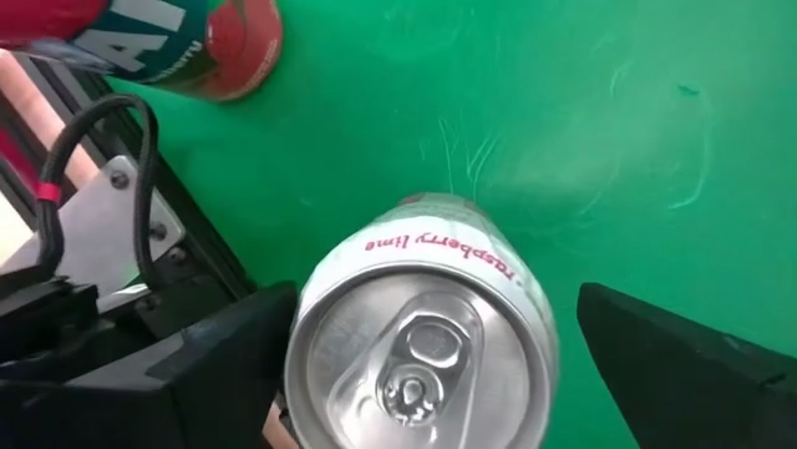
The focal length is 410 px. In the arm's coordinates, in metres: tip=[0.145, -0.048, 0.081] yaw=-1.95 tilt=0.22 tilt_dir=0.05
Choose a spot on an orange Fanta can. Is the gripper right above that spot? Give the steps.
Orange Fanta can: pixel (176, 44)
Where the gripper would land: (439, 298)
Offset right in the picture: about -0.085 m
Offset up in the picture: about 0.076 m
Picture right, in the arm's axes = (cos(yaw), sin(yaw)) = (cos(-1.95), sin(-1.95)) = (-0.370, -0.929)
Picture up, in the arm's axes = (-sin(yaw), cos(yaw)) = (0.929, -0.370)
Move = offset right * picture right + offset up * picture up = -0.085 * (-0.370, -0.929) + 0.076 * (0.929, -0.370) = (0.102, 0.051) m
Goal = tip + move = (0.145, -0.048) + (0.102, 0.051) = (0.247, 0.003) m
Distance to move = sqrt(0.102^2 + 0.051^2) = 0.114 m
Lined up (within 0.02 m)? 0.114 >= 0.02, so no
